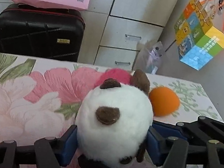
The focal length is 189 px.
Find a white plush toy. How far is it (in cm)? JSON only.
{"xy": [115, 124], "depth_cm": 12.8}
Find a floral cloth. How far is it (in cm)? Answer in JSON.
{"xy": [19, 101], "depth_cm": 19.7}
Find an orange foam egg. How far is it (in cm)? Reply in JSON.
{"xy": [164, 101], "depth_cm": 23.6}
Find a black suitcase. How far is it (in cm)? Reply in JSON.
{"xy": [39, 33], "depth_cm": 63.4}
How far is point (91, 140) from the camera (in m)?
0.13
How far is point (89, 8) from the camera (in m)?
0.85
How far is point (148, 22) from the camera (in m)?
0.98
